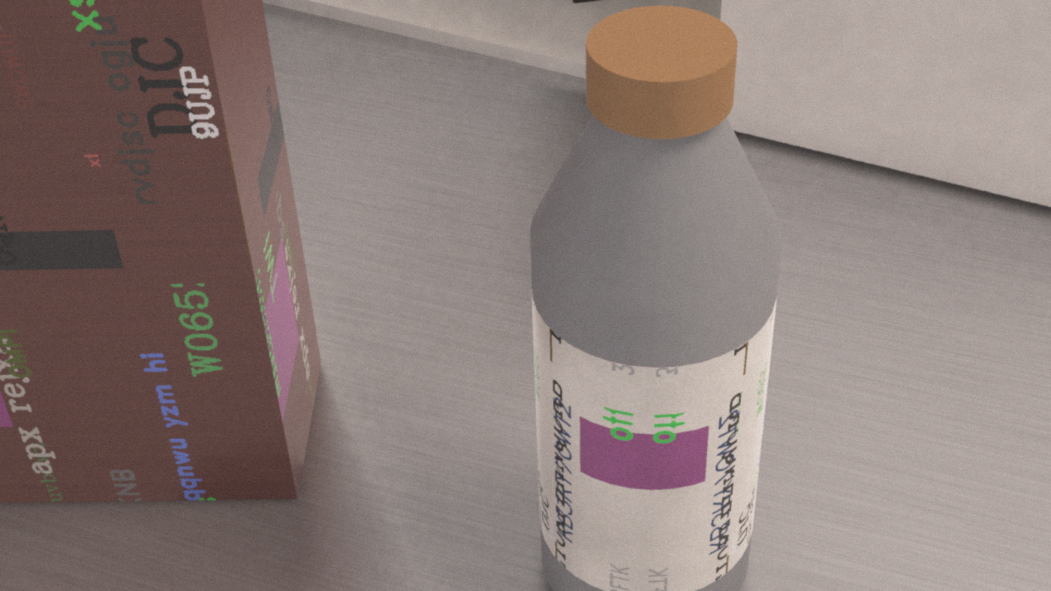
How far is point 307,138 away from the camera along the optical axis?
1.789ft

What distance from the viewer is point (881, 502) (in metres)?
0.398

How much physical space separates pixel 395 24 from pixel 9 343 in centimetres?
27.6

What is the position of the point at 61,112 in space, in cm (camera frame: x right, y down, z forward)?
(-10.3, -4.1, 32.3)

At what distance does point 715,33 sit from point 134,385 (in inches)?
7.12

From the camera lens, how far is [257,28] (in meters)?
0.361

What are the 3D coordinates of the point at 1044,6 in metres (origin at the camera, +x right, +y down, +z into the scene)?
(0.162, -0.090, 0.453)

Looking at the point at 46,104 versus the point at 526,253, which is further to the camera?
the point at 526,253

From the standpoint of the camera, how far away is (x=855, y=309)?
1.509 feet

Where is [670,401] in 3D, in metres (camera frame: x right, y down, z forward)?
(0.031, 0.023, 0.313)

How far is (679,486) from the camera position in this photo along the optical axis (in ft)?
1.086

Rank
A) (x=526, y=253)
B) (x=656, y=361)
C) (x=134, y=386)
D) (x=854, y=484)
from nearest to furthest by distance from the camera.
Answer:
(x=656, y=361) → (x=134, y=386) → (x=854, y=484) → (x=526, y=253)

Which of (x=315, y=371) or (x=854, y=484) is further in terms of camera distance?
(x=315, y=371)

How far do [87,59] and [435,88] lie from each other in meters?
0.264

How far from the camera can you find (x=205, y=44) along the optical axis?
0.312 m

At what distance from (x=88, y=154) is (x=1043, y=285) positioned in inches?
11.83

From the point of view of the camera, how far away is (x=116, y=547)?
393mm

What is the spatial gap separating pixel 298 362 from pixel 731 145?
0.531 feet

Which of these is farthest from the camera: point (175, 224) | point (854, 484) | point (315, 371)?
point (315, 371)

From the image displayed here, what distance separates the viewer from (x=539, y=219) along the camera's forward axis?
0.315 m

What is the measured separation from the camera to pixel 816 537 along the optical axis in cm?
38.9

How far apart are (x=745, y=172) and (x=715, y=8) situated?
31.4 cm
